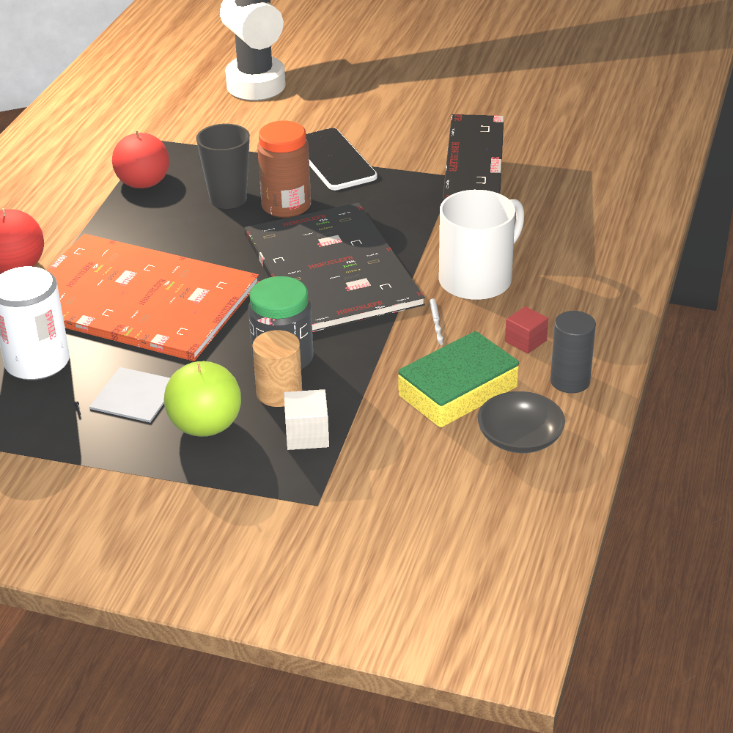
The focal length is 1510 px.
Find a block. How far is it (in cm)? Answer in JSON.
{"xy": [306, 419], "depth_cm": 157.6}
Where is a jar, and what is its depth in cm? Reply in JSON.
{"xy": [282, 311], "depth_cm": 164.3}
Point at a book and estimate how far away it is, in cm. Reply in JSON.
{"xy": [336, 264], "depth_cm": 185.0}
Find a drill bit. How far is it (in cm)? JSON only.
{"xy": [436, 320], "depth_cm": 176.8}
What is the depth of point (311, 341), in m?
1.697
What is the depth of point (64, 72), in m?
2.285
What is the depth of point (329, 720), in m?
2.439
